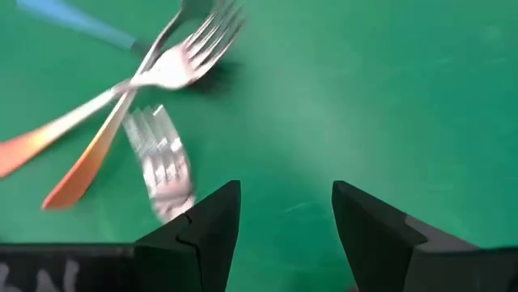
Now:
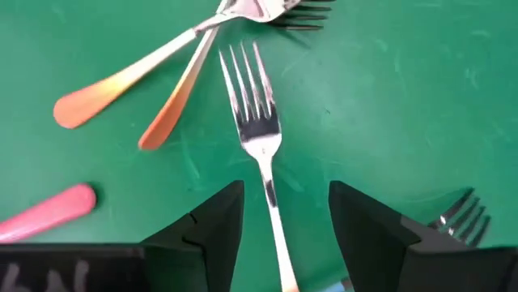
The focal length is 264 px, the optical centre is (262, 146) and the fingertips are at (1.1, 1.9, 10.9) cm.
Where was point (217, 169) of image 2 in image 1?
[130, 228]
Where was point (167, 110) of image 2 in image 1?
[77, 170]
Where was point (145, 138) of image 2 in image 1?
[52, 196]
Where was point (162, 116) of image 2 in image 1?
[70, 176]
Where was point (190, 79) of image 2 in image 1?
[106, 139]
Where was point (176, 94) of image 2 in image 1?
[88, 152]
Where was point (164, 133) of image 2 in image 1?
[78, 191]
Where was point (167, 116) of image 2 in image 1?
[77, 175]
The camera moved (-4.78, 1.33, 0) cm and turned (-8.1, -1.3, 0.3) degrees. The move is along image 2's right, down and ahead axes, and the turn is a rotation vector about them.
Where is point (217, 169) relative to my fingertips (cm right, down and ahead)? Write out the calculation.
Match in image 1: (130, 228)
Lens distortion: small
Without the rotation = (130, 228) rotated by (8.1, 1.3, -0.3) degrees = (142, 189)
Disparity in x = 142 − 217 = -75 px
Pixels from centre = 142 − 262 = -120 px
Depth = (focal length × move right − pixels from centre × move ahead) / disparity = (264 × (-4.78) − (-120) × 0) / (-75) = (-1261.92 − 0) / (-75) = -1261.92 / (-75) = 16.8 cm
Right of the camera = (x − centre x) × depth / focal length = (217 − 262) × 16.8 / 264 = -2.9 cm
Down from the camera = (y − centre y) × depth / focal length = (169 − 146) × 16.8 / 264 = 1.5 cm
Offset = (right, down, depth) − fingertips = (-2.9, 1.5, 16.8) − (1.1, 1.9, 10.9) = (-4.0, -0.4, 5.9) cm
Would closing now pinch that exact spot? no
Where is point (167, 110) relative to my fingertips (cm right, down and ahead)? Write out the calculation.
Match in image 1: (77, 170)
Lens distortion: small
Without the rotation = (77, 170) rotated by (8.1, 1.3, -0.3) degrees = (86, 133)
Disparity in x = 86 − 167 = -81 px
Pixels from centre = 86 − 262 = -176 px
Depth = (focal length × move right − pixels from centre × move ahead) / disparity = (264 × (-4.78) − (-176) × 0) / (-81) = (-1261.92 − 0) / (-81) = -1261.92 / (-81) = 15.6 cm
Right of the camera = (x − centre x) × depth / focal length = (167 − 262) × 15.6 / 264 = -5.6 cm
Down from the camera = (y − centre y) × depth / focal length = (110 − 146) × 15.6 / 264 = -2.1 cm
Offset = (right, down, depth) − fingertips = (-5.6, -2.1, 15.6) − (1.1, 1.9, 10.9) = (-6.7, -4.0, 4.7) cm
Would closing now pinch that exact spot? no
